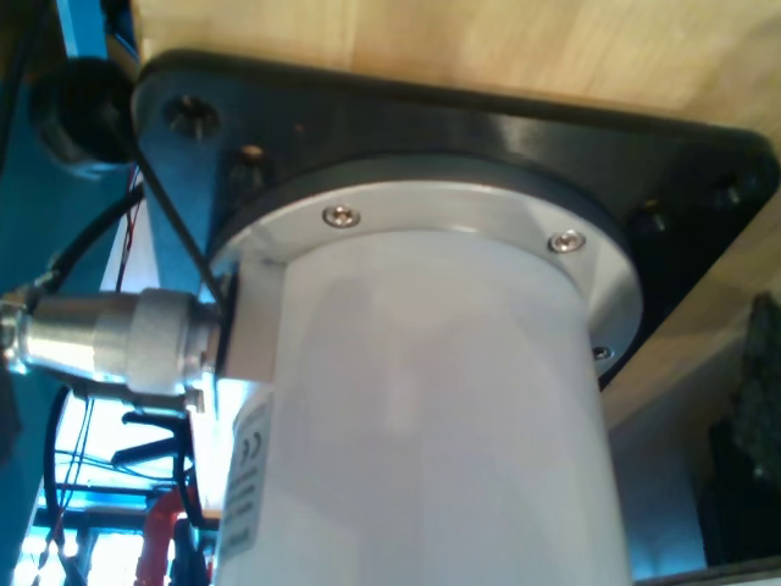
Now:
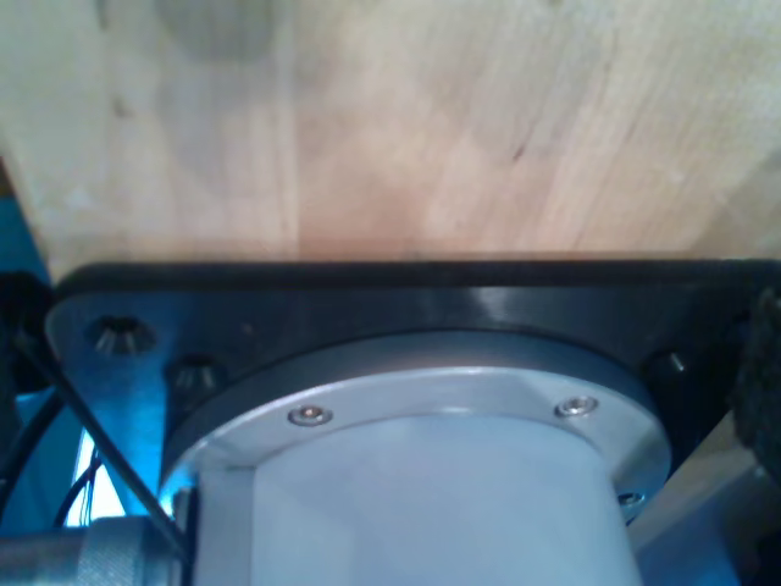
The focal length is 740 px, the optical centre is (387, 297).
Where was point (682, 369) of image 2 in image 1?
[663, 229]
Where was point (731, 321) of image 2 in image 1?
[710, 184]
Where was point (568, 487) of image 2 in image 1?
[549, 308]
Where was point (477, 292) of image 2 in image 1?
[497, 119]
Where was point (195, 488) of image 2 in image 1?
[235, 275]
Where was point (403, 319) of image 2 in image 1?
[430, 139]
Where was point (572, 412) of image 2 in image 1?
[563, 248]
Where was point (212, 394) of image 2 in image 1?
[259, 193]
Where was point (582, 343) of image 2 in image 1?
[579, 188]
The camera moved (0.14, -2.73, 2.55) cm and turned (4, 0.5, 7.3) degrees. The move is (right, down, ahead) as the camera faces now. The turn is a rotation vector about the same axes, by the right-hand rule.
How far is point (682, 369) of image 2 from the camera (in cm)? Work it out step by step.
Same point in image 1: (663, 229)
Lens distortion: small
Without the rotation = (663, 229) rotated by (-4, -0.5, -7.3) degrees = (647, 247)
Disparity in y = 247 - 369 = -122 px
Pixels from centre = 247 - 297 = -50 px
Depth = (focal length * move down - pixels from centre * move ahead) / disparity = (740 * (-2.73) - (-50) * 2.55) / (-122) = (-2020.2 - (-127.5)) / (-122) = -1892.7 / (-122) = 15.5 cm
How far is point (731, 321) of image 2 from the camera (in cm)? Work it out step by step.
Same point in image 1: (710, 184)
Lens distortion: small
Without the rotation = (710, 184) rotated by (-4, -0.5, -7.3) degrees = (686, 198)
Disparity in y = 198 - 321 = -123 px
Pixels from centre = 198 - 297 = -99 px
Depth = (focal length * move down - pixels from centre * move ahead) / disparity = (740 * (-2.73) - (-99) * 2.55) / (-123) = (-2020.2 - (-252.45)) / (-123) = -1767.75 / (-123) = 14.4 cm
